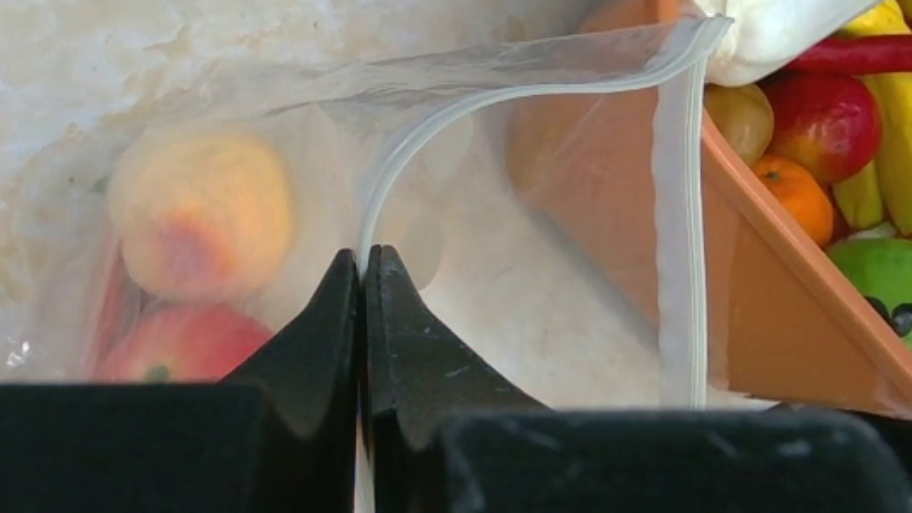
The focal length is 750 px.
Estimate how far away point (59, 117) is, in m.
0.367
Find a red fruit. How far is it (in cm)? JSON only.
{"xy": [825, 107], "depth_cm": 44.2}
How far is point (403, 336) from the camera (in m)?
0.099
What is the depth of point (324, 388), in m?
0.081
